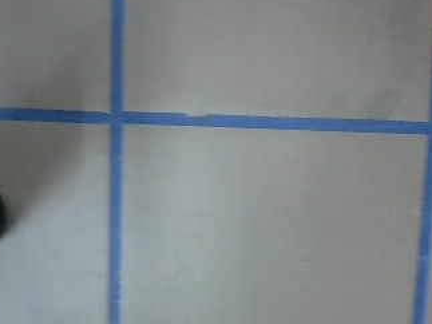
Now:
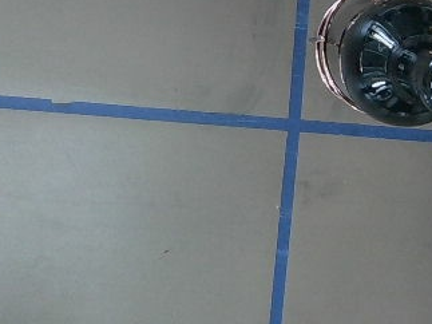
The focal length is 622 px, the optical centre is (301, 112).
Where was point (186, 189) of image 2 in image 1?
[325, 198]
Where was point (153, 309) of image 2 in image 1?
[293, 318]
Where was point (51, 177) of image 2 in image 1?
[189, 190]
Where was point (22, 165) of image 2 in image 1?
[159, 179]
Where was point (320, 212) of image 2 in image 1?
out of view
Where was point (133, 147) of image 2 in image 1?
[269, 158]
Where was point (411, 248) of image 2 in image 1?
out of view
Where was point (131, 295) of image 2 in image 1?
[272, 304]
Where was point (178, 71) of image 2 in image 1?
[313, 78]
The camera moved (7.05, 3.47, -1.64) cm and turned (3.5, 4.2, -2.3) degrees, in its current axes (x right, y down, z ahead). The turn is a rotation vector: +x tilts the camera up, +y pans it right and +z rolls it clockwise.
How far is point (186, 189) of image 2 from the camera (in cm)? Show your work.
Match in image 1: (325, 198)
Lens distortion: small
Without the rotation = (325, 198) rotated by (-3.5, -4.2, 2.3) degrees = (275, 237)
Disparity in x = 275 - 186 = 89 px
Pixels from centre = 275 - 301 = -26 px
Depth = (focal length * move right - pixels from centre * move ahead) / disparity = (622 * 7.05 - (-26) * (-1.64)) / 89 = (4385.1 - 42.64) / 89 = 4342.46 / 89 = 48.8 cm
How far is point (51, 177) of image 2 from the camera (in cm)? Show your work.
Match in image 1: (189, 190)
Lens distortion: small
Without the rotation = (189, 190) rotated by (-3.5, -4.2, 2.3) degrees = (136, 225)
Disparity in x = 136 - 51 = 85 px
Pixels from centre = 136 - 301 = -165 px
Depth = (focal length * move right - pixels from centre * move ahead) / disparity = (622 * 7.05 - (-165) * (-1.64)) / 85 = (4385.1 - 270.6) / 85 = 4114.5 / 85 = 48.4 cm
